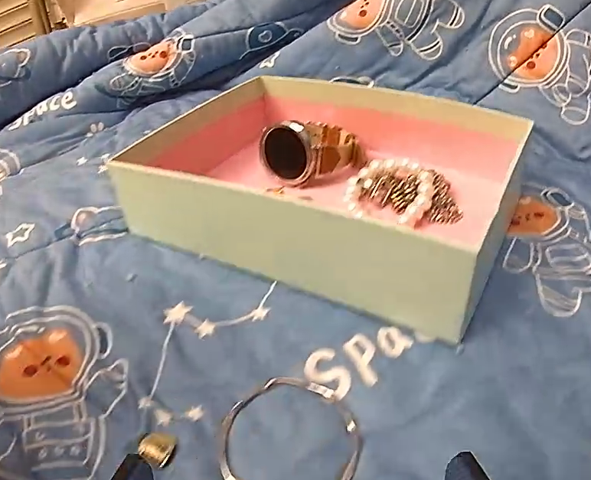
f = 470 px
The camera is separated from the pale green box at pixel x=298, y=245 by 7.9 inches.
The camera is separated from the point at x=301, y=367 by 7.1 inches.
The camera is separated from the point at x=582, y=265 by 8.4 inches.
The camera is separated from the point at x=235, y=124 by 13.1 inches.
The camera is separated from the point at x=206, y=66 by 16.6 inches.
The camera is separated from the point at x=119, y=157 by 9.9 inches.
